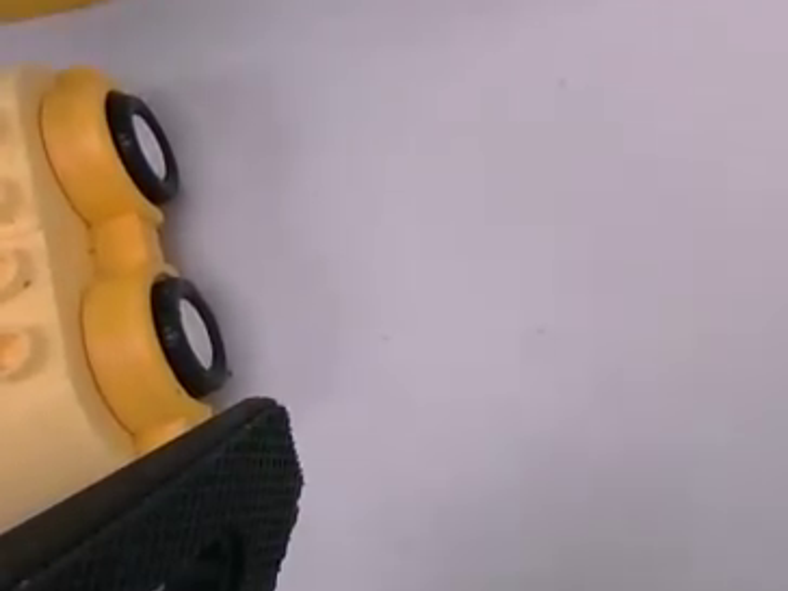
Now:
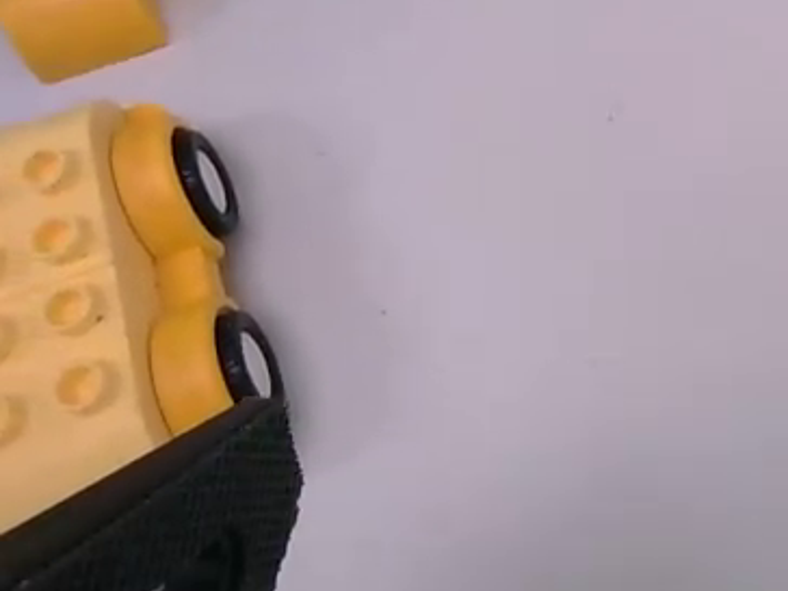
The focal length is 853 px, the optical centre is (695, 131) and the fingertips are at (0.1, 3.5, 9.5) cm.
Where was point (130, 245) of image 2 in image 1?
[61, 210]
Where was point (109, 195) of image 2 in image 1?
[37, 159]
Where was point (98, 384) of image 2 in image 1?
[25, 350]
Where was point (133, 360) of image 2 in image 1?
[63, 326]
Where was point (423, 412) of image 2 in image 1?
[368, 379]
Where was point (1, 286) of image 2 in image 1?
out of view
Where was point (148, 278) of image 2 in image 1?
[80, 243]
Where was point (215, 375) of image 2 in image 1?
[152, 342]
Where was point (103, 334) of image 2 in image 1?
[31, 299]
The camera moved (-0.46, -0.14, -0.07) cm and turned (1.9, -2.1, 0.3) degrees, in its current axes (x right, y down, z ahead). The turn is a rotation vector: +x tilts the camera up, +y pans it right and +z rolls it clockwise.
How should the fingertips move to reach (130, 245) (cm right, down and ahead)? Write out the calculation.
Match in image 1: (61, 210)
Lens distortion: small
Corrected for the turn = (61, 210) rotated by (-1.9, 2.1, -0.3) degrees = (107, 239)
Shift in x = 107 − 130 = -23 px
Pixels from centre = 107 − 695 = -588 px
Depth = (focal length × move right − pixels from centre × move ahead) / shift = (853 × (-0.46) − (-588) × (-0.07)) / (-23) = (-392.38 − 41.16) / (-23) = -433.54 / (-23) = 18.8 cm
Right of the camera ≈ -12.6 cm
Down from the camera ≈ 2.6 cm
Offset = (right, down, depth) − fingertips = (-12.6, 2.6, 18.8) − (0.1, 3.5, 9.5) = (-12.7, -0.9, 9.3) cm
Is that point where the fingertips would close? no
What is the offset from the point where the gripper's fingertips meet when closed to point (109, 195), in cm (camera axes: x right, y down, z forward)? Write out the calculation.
Match in image 1: (37, 159)
Lens distortion: small
Corrected for the turn = (37, 159) rotated by (-1.9, 2.1, -0.3) degrees = (85, 190)
Shift in x = 85 − 109 = -24 px
Pixels from centre = 85 − 695 = -610 px
Depth = (focal length × move right − pixels from centre × move ahead) / shift = (853 × (-0.46) − (-610) × (-0.07)) / (-24) = (-392.38 − 42.7) / (-24) = -435.08 / (-24) = 18.1 cm
Right of the camera ≈ -12.6 cm
Down from the camera ≈ 1.4 cm
Offset = (right, down, depth) − fingertips = (-12.6, 1.4, 18.1) − (0.1, 3.5, 9.5) = (-12.7, -2.1, 8.6) cm
Is that point where the fingertips would close? no
